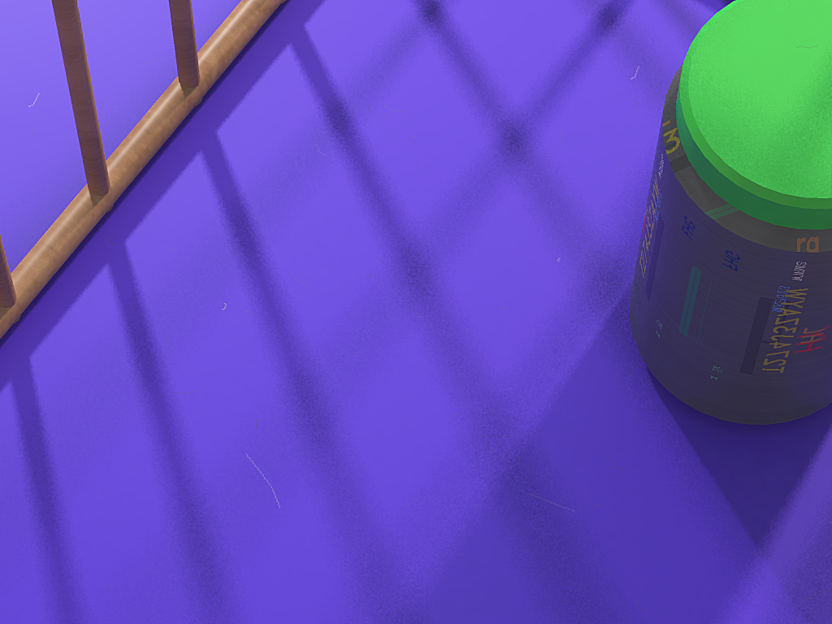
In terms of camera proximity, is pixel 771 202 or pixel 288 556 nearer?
pixel 771 202

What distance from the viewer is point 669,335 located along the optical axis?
0.793m

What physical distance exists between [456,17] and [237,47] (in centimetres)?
7.1

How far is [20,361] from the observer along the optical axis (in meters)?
0.828

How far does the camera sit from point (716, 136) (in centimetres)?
70.9

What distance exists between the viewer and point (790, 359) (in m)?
0.775

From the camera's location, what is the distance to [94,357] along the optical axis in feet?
2.719

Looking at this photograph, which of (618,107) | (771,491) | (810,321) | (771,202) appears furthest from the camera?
(618,107)

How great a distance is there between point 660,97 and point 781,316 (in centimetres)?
14.0

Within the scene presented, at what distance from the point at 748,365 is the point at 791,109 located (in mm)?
95

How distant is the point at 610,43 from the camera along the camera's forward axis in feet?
2.886

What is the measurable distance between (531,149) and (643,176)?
0.117ft

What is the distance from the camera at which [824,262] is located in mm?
723

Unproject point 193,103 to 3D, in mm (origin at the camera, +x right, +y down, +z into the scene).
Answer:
(-69, -64, 859)

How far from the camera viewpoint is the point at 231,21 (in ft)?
2.848

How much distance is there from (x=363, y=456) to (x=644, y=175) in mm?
128

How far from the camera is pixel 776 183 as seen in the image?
70.4cm

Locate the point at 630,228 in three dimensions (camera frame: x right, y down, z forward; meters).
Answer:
(0.065, -0.025, 0.850)

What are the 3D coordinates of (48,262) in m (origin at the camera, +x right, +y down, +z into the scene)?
(-0.110, -0.015, 0.831)

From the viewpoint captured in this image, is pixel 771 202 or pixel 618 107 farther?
pixel 618 107

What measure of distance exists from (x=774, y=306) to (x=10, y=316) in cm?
23.0

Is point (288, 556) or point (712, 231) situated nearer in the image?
point (712, 231)

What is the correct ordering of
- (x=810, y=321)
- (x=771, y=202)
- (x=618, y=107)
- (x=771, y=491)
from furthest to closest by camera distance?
(x=618, y=107)
(x=771, y=491)
(x=810, y=321)
(x=771, y=202)
